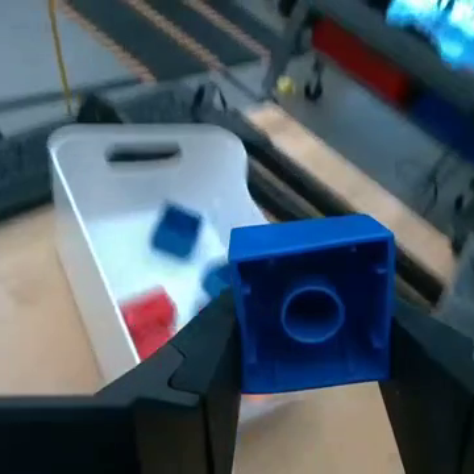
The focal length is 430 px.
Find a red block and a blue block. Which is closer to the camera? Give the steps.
Red block: at (146, 310), depth ≈ 26.8 cm
Blue block: at (312, 271), depth ≈ 8.9 cm
Compare the depths: 8.9 < 26.8
Answer: blue block
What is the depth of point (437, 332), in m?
0.079
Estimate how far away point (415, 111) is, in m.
1.793
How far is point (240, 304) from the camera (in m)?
0.085
